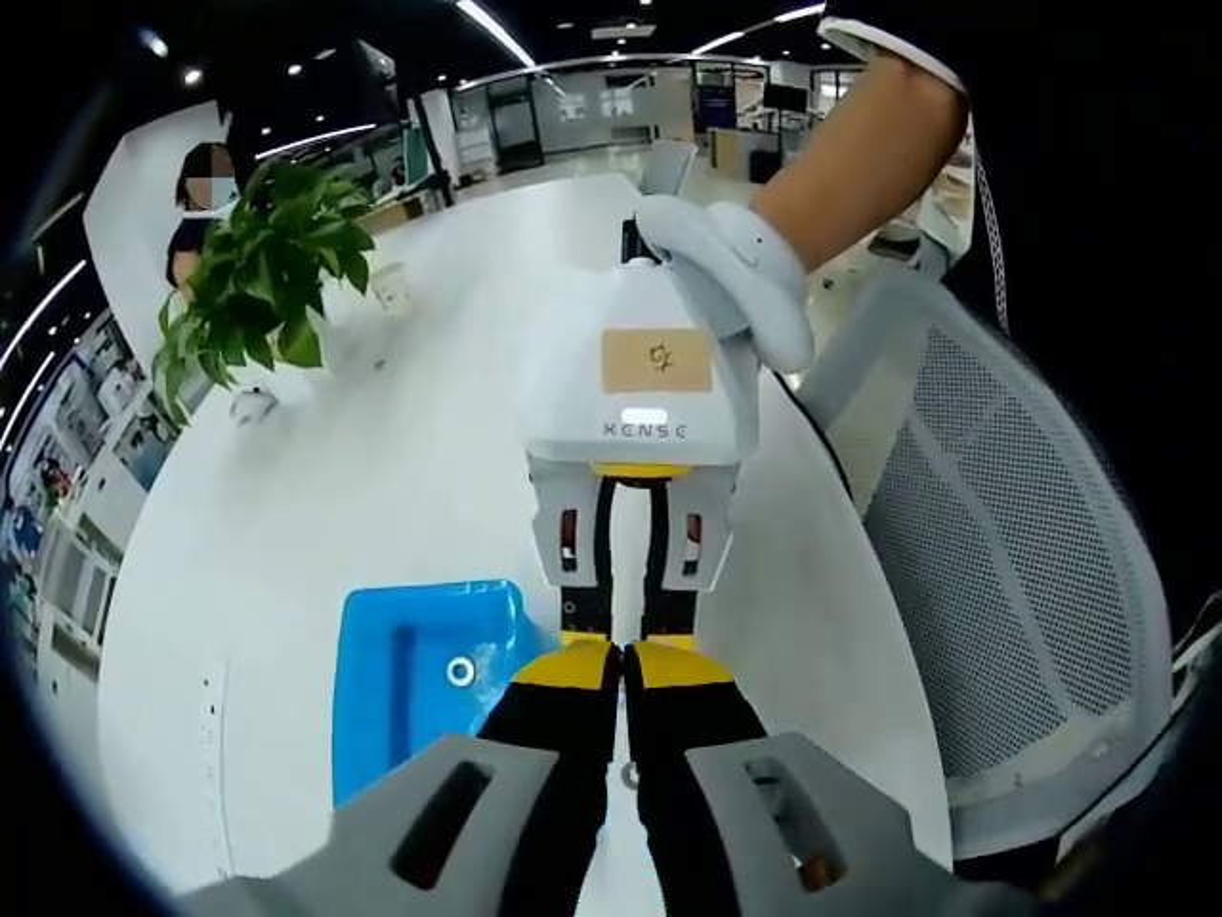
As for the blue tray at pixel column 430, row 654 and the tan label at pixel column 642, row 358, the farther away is the blue tray.
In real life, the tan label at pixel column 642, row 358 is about 2.5cm long.
